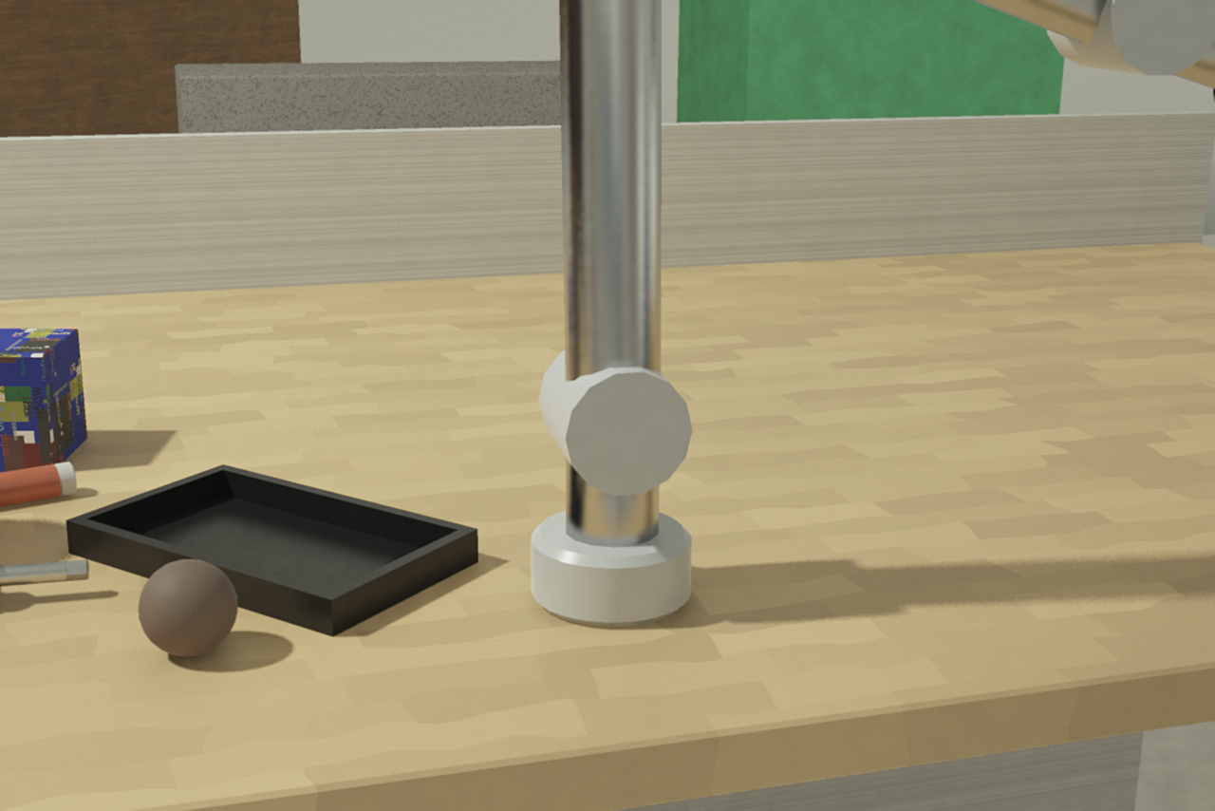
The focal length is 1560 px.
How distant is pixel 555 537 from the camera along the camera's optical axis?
0.743m

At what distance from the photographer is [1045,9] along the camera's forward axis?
2.426 ft

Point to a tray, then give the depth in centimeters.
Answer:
(280, 544), 81.8 centimeters

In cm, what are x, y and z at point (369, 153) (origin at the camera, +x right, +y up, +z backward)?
(-21.8, 23.1, -143.2)

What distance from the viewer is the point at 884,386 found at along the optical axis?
1.138 metres

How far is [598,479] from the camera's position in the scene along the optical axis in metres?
0.711

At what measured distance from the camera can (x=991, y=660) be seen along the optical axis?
70.1 centimetres

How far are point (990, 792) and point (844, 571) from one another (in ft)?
3.798

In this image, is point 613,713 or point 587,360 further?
point 587,360

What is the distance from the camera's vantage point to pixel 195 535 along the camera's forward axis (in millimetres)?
830

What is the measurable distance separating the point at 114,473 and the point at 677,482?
33.6 cm

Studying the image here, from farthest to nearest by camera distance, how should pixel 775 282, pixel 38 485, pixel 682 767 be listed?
pixel 775 282
pixel 38 485
pixel 682 767

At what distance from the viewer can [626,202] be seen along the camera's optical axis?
2.257 feet

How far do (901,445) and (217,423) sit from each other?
0.447m

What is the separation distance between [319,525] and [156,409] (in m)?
0.270

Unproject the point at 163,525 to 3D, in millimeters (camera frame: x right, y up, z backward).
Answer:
(-239, -65, -843)

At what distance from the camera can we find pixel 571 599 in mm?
728

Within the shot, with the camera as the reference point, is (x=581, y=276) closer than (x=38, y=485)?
Yes
